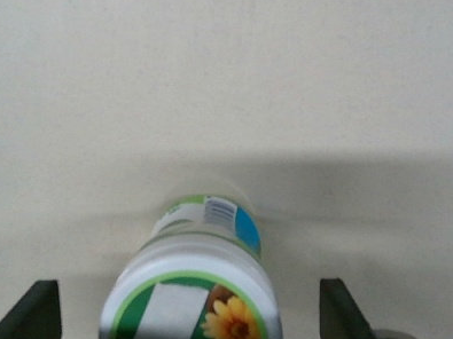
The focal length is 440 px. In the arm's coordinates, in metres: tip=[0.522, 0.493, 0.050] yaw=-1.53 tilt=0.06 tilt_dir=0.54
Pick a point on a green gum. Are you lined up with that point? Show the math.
Green gum: at (192, 320)
Spot straight below the gripper: (192, 282)
Gap right in the picture ≈ 0.003 m
Gap up in the picture ≈ 0.002 m
Picture right, in the arm's axes = (cos(yaw), sin(yaw)) = (cos(-1.53), sin(-1.53)) = (0.041, -0.999)
Picture up, in the arm's axes = (-sin(yaw), cos(yaw)) = (0.999, 0.041)
Move = gap right * picture right + gap up * picture up = 0.003 * (0.041, -0.999) + 0.002 * (0.999, 0.041) = (0.002, -0.003) m
Goal = tip + move = (0.522, 0.493) + (0.002, -0.003) = (0.524, 0.490) m
Distance to move = sqrt(0.002^2 + (-0.003)^2) = 0.004 m
Lined up (within 0.02 m)? 0.004 < 0.02, so yes
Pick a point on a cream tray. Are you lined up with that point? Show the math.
Cream tray: at (398, 85)
Spot straight below the gripper: (192, 282)
Gap right in the picture ≈ 0.091 m
Gap up in the picture ≈ 0.069 m
Picture right, in the arm's axes = (cos(yaw), sin(yaw)) = (cos(-1.53), sin(-1.53)) = (0.041, -0.999)
Picture up, in the arm's axes = (-sin(yaw), cos(yaw)) = (0.999, 0.041)
Move = gap right * picture right + gap up * picture up = 0.091 * (0.041, -0.999) + 0.069 * (0.999, 0.041) = (0.073, -0.088) m
Goal = tip + move = (0.522, 0.493) + (0.073, -0.088) = (0.595, 0.405) m
Distance to move = sqrt(0.073^2 + (-0.088)^2) = 0.114 m
Lined up (within 0.02 m)? 0.114 >= 0.02, so no
